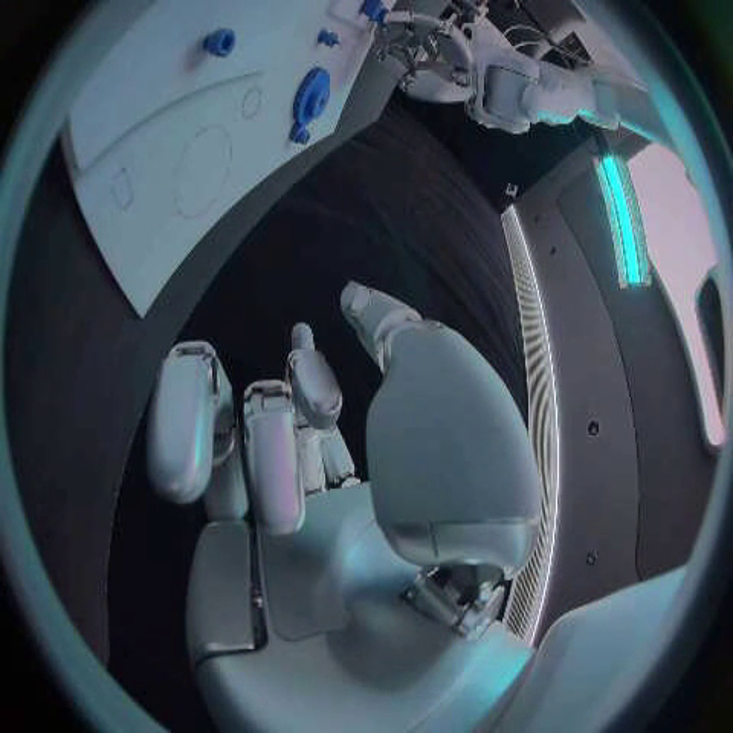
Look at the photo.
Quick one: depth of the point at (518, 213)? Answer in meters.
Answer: The camera is 1.893 meters from the point at (518, 213).
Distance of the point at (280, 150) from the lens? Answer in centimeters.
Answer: The camera is 19.0 centimeters from the point at (280, 150).
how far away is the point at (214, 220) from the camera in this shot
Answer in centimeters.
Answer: 15.5 centimeters or so.
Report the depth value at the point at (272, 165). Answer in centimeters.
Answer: About 19.7 centimeters from the camera.
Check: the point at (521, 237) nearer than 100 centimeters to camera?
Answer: no
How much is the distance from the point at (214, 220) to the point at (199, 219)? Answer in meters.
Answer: My estimate is 0.027 meters.
